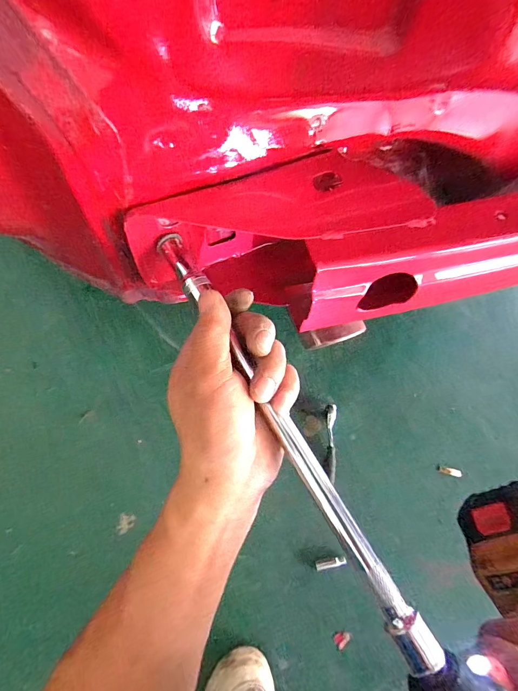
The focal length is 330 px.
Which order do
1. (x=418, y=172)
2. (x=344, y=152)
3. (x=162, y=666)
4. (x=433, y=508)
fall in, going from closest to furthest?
(x=162, y=666)
(x=344, y=152)
(x=418, y=172)
(x=433, y=508)

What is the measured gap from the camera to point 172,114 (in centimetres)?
19.3

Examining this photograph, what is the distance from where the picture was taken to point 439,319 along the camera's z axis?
765mm

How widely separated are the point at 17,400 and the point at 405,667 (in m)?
0.766

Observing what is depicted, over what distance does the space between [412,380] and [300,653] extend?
513mm

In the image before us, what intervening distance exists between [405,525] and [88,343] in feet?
2.284

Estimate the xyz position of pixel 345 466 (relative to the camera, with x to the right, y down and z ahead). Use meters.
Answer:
(0.163, 0.228, 0.629)

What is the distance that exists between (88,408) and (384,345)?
625 mm

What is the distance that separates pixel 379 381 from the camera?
707 millimetres

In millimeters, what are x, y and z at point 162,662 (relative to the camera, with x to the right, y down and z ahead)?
(-59, 194, 204)

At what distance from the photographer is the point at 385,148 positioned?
11.41 inches

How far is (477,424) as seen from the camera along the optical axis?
667 mm

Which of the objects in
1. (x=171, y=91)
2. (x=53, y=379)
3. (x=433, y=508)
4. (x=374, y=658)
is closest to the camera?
(x=171, y=91)

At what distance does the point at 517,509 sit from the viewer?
28.1 centimetres

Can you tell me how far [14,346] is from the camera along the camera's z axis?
68.9 centimetres

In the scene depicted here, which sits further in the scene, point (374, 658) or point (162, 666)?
point (374, 658)

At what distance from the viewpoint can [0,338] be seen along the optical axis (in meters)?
0.700

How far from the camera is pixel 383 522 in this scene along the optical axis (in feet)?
1.937

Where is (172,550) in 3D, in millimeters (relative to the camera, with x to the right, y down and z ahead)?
(-51, 121, 197)

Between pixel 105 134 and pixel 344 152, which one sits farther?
pixel 344 152

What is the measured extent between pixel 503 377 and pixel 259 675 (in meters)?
0.707

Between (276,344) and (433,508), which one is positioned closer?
(276,344)

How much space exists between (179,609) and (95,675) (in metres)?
0.063
